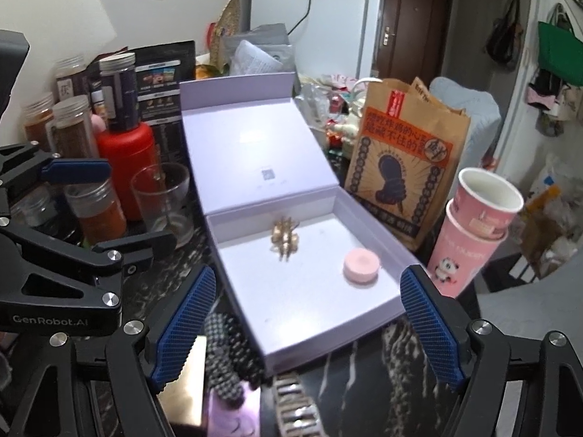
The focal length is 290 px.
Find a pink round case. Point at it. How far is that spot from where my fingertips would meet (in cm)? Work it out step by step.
Where the fingertips would meet: pixel (310, 267), depth ≈ 12.9 cm
Pink round case: pixel (360, 266), depth ≈ 38.1 cm
Ahead = object depth - fingertip depth = 38.1 - 12.9 = 25.2 cm
Right of the fingertips ≈ 7.0 cm
Down from the fingertips ≈ 7.0 cm
Distance = √(ahead² + right² + down²) = √(25.2² + 7.0² + 7.0²) = 27.1 cm
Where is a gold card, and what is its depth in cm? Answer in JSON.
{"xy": [184, 389], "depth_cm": 20.4}
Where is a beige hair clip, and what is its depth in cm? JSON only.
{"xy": [302, 417], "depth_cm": 18.5}
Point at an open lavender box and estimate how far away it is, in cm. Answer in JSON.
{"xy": [314, 342], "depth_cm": 26.2}
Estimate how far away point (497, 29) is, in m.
1.646
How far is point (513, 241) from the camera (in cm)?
154.3
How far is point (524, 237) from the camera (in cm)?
147.5
